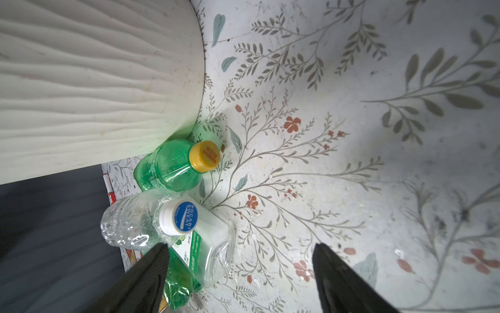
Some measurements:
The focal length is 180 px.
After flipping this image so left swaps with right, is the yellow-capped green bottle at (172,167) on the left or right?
right

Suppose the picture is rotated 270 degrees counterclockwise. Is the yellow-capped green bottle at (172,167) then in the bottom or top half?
top

